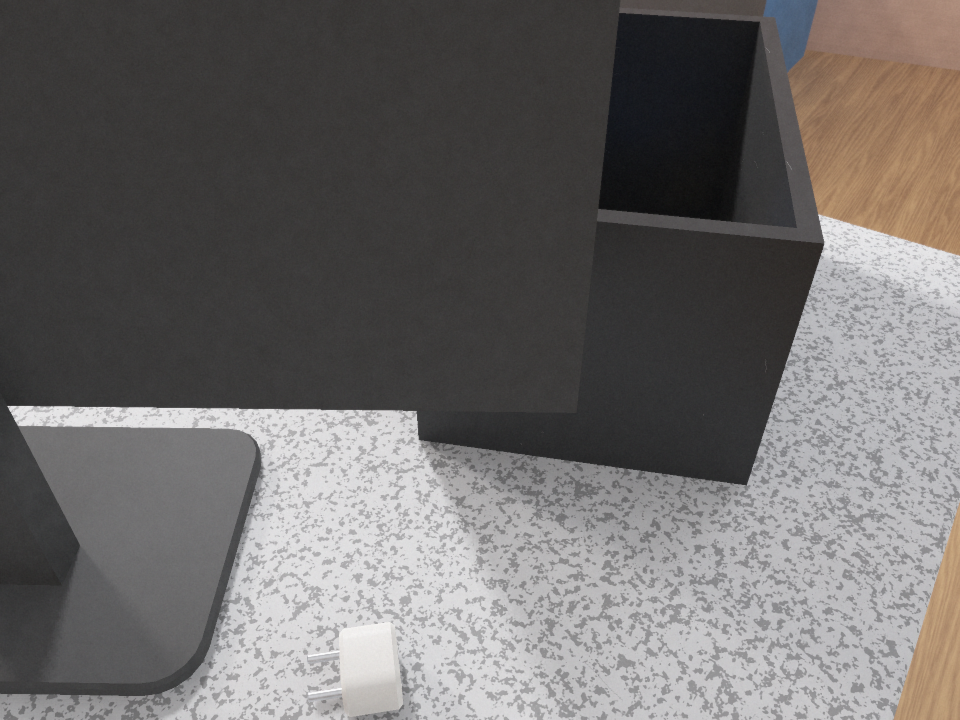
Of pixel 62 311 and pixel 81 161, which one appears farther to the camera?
pixel 62 311

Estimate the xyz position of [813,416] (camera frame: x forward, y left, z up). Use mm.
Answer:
(539, -215, -36)

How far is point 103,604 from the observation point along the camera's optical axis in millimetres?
424

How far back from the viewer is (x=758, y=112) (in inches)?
21.79

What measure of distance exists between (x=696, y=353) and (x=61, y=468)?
37.0cm

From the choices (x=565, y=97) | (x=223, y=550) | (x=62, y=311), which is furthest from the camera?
(x=223, y=550)

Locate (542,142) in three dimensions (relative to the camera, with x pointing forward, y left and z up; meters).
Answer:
(0.293, -0.022, 0.076)

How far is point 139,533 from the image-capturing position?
457 mm

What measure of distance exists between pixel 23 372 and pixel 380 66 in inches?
8.62

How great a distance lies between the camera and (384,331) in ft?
1.151

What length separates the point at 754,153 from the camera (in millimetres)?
549

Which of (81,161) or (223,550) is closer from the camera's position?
(81,161)

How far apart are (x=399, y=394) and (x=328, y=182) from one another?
0.355 feet

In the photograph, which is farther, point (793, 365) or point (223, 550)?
point (793, 365)

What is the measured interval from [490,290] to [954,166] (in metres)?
2.497

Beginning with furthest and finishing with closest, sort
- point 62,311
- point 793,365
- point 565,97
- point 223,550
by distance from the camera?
1. point 793,365
2. point 223,550
3. point 62,311
4. point 565,97

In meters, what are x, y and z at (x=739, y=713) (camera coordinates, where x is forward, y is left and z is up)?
(0.392, -0.122, -0.166)

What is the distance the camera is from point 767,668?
409mm

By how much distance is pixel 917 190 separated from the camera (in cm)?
227.4

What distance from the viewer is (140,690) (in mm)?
393

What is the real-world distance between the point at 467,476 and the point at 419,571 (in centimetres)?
7.2

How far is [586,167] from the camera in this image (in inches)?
11.77
